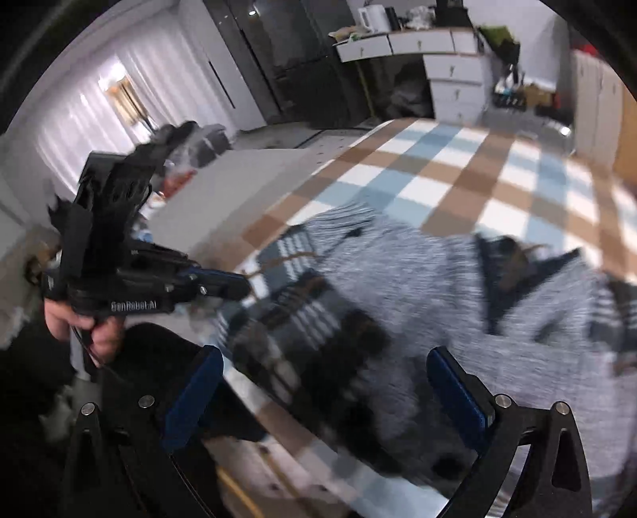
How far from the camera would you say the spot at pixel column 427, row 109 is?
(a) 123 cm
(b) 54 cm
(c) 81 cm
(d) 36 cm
a

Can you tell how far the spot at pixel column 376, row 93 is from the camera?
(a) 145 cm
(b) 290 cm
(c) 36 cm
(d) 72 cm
a

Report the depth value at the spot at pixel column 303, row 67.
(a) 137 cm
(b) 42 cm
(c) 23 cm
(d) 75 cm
a

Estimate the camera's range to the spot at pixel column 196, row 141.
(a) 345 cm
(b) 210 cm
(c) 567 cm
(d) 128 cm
d

